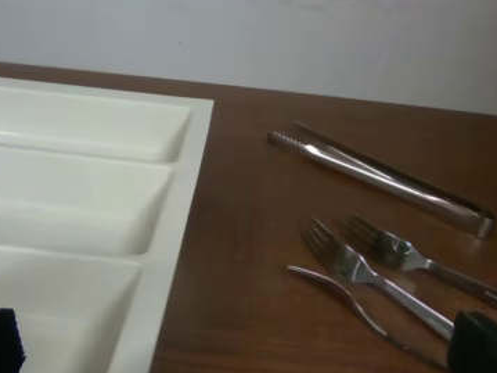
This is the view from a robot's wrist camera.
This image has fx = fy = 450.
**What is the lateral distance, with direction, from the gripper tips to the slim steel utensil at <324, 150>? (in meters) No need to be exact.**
Right: 0.10m.

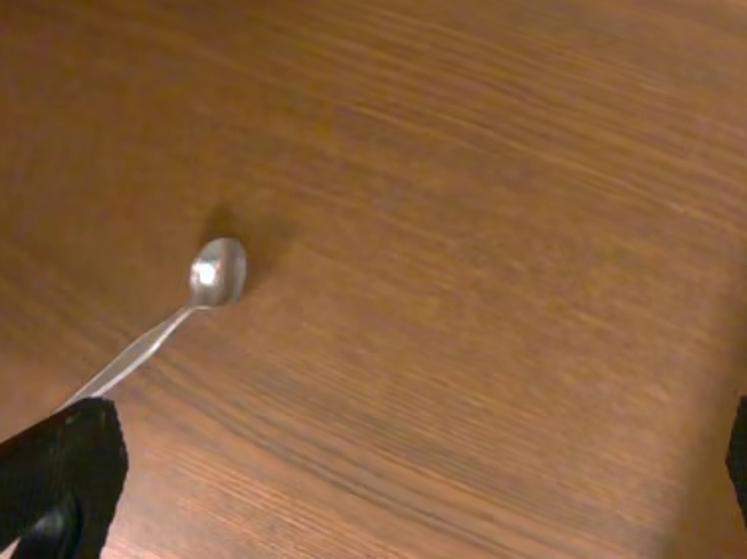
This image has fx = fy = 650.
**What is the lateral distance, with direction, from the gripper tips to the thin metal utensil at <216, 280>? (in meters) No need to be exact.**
Left: 0.09m.

